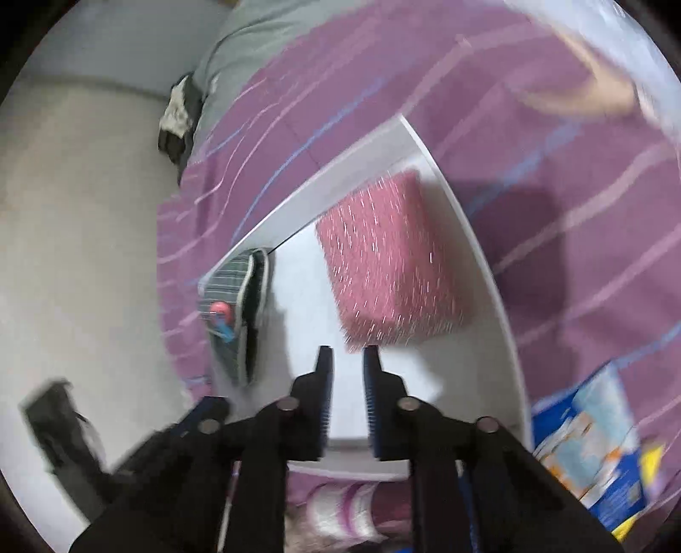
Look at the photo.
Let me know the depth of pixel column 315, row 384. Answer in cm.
Pixel column 315, row 384 sits about 9.4 cm away.

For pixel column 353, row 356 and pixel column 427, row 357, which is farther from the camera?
Pixel column 353, row 356, I'd say.

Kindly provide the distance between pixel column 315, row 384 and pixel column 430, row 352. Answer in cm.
Roughly 7.9 cm in a straight line.

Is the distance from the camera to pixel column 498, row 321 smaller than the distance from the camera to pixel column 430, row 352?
Yes.

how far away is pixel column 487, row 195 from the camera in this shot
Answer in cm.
About 13.2 cm.

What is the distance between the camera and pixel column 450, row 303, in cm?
That's 13.2 cm.

